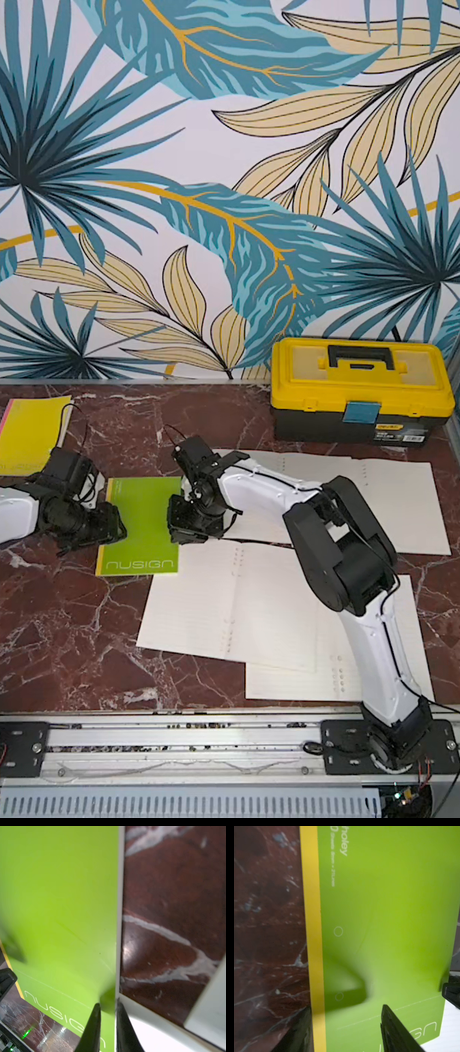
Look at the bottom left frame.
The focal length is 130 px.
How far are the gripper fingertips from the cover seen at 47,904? I estimate 84 millimeters.
